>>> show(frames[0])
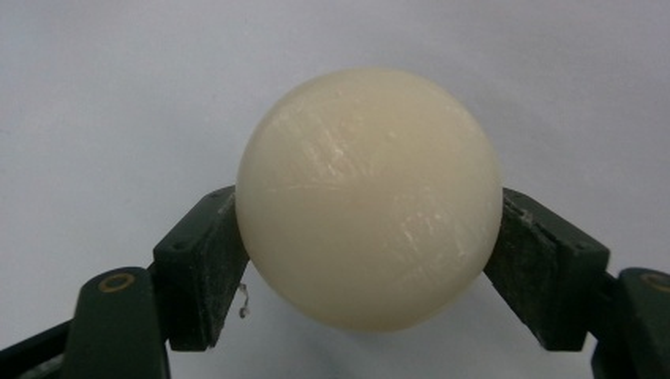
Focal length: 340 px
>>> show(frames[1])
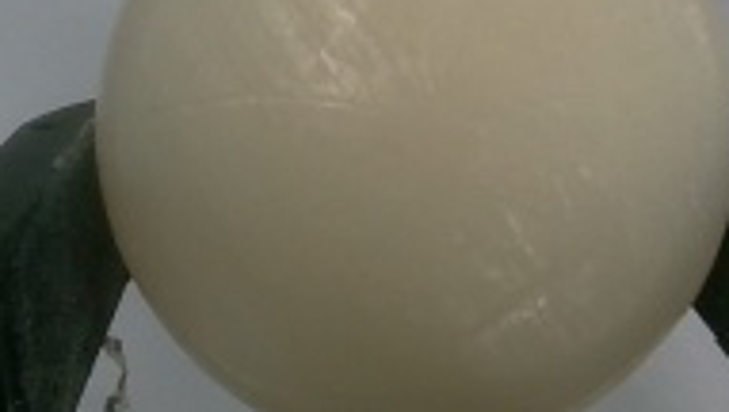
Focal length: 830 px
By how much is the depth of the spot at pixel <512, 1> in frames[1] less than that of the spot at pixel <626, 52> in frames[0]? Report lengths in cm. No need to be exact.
5
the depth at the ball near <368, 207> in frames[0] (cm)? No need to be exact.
7
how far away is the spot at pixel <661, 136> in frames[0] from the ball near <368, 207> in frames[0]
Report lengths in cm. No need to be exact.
12
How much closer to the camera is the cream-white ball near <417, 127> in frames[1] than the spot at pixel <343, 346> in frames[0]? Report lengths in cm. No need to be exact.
6
